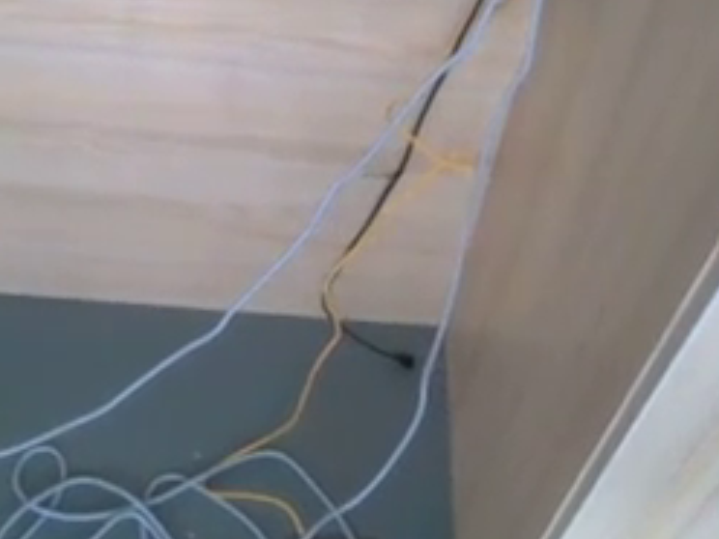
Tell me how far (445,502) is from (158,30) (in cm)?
65.7

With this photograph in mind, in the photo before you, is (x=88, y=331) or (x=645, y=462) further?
(x=88, y=331)

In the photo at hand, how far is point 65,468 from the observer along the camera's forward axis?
119.0 centimetres

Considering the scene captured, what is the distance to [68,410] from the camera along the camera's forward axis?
123.9cm

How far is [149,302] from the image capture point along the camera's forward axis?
53.27 inches

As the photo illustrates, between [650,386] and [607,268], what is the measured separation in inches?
4.79

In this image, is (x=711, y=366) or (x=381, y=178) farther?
(x=381, y=178)

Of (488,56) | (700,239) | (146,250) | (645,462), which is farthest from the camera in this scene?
(146,250)

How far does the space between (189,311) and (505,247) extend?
1.659 feet

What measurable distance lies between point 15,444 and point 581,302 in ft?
2.49

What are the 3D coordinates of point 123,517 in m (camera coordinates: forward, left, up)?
(1.159, 0.282, -0.299)

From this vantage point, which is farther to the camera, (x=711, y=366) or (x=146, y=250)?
(x=146, y=250)

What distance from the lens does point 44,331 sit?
1.31 meters

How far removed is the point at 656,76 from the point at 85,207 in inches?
30.50

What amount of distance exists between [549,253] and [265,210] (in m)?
0.43

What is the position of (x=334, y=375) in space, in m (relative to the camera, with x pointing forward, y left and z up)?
(1.303, 0.031, -0.143)

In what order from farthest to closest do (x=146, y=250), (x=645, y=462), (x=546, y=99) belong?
(x=146, y=250), (x=546, y=99), (x=645, y=462)

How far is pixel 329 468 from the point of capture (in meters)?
1.22

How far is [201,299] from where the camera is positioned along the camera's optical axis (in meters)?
1.35

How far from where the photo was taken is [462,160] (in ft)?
3.71

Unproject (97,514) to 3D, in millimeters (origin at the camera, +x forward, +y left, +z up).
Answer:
(1160, 315, -297)

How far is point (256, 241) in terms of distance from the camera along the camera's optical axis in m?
1.25

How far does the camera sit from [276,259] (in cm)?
127.7
